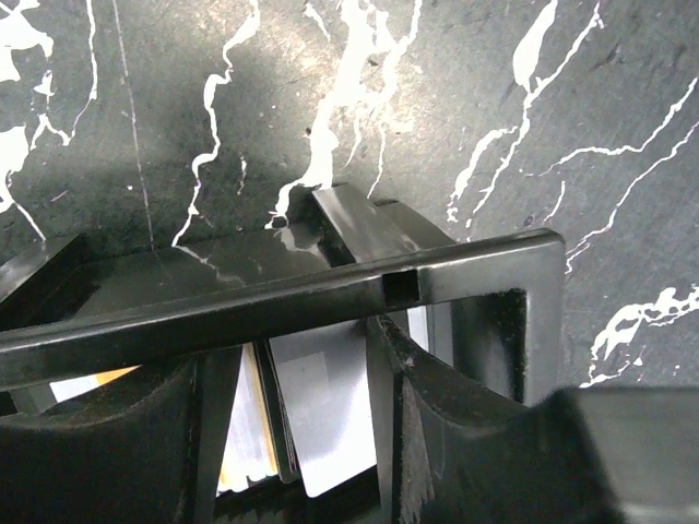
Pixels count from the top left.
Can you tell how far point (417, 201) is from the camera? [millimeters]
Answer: 170 mm
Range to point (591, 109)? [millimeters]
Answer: 172 mm
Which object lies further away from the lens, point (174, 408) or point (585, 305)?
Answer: point (585, 305)
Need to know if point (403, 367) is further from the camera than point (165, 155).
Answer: no
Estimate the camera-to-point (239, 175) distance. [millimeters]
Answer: 154 mm
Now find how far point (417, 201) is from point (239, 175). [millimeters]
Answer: 63 mm
